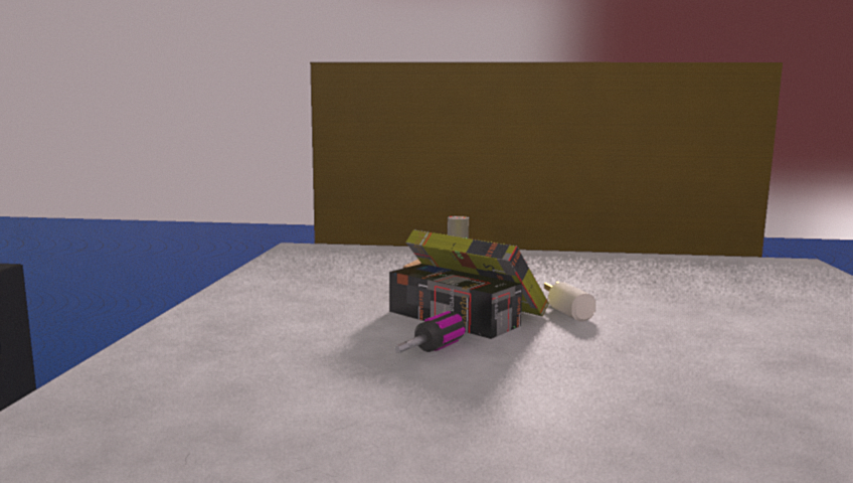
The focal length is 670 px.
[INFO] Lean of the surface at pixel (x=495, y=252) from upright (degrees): 46
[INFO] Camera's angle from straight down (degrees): 79
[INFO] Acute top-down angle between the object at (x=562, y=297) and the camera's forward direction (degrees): 19
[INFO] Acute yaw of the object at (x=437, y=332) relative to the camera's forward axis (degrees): 37
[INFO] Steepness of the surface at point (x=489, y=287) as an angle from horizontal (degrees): 0
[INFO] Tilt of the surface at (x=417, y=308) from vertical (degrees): 0
